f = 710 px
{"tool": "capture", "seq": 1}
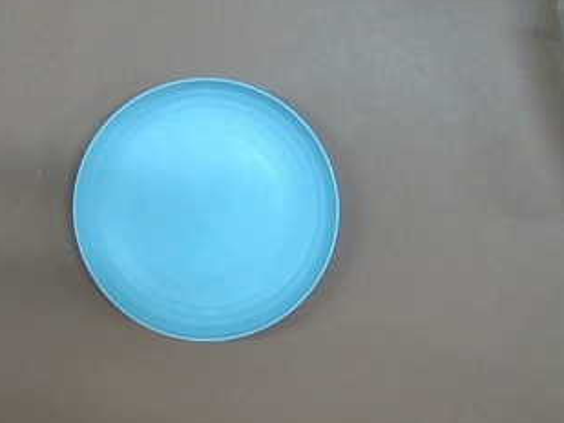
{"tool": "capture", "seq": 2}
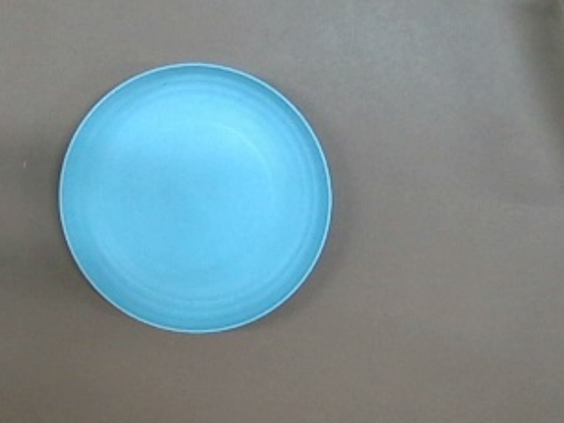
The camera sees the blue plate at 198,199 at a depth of 53.0 cm.
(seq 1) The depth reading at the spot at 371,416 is 58.0 cm.
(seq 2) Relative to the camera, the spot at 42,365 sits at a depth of 55.1 cm.
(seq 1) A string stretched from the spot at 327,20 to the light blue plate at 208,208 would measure 16.6 cm.
